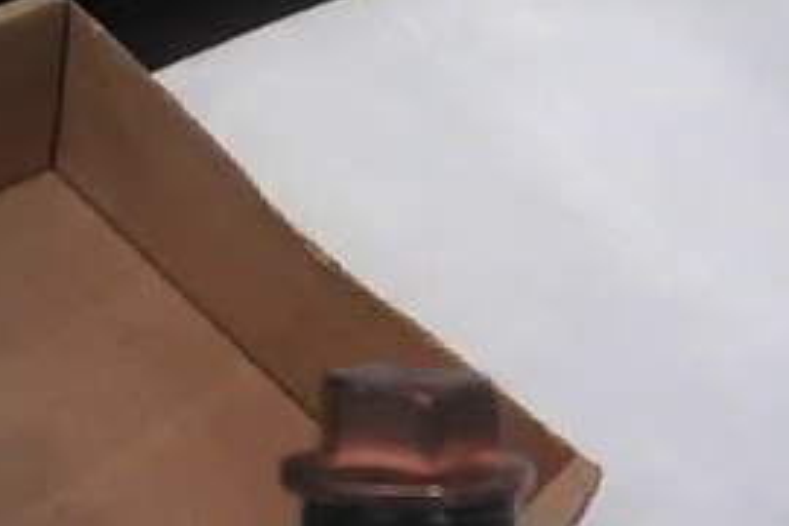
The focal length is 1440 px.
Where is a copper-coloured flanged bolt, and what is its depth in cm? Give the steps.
Location: (407, 436)
Opposite edges: (408, 500), (411, 369)
Size in pixels = √((411 − 408)² + (500 − 369)²) = 131 px
Actual size ≈ 1.0 cm
Distance = focal length × actual size ÷ size in pixels = 1440 × 1.0 ÷ 131 = 11.0 cm
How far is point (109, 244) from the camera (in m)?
0.319
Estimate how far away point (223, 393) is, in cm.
30.3
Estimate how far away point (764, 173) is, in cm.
40.7
